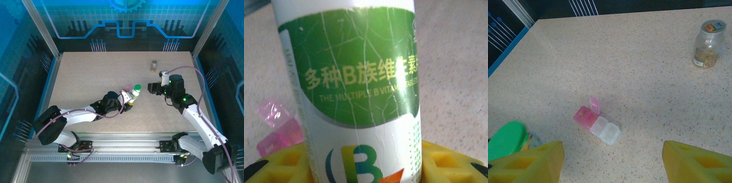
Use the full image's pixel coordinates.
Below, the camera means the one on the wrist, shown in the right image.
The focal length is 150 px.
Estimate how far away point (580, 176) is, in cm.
30.1
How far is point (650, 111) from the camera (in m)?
0.327
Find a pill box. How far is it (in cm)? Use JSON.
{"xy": [598, 125], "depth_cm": 32.2}
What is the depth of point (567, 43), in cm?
56.6
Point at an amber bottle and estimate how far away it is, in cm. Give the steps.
Position in the image: (706, 44)
Endpoints: (704, 67), (713, 19)
Size in the image = √((713 − 704)² + (67 − 19)²) = 49 px
True size ≈ 9.8 cm
Depth = focal length × true size / size in the image = 150 × 9.8 / 49 = 30.0 cm
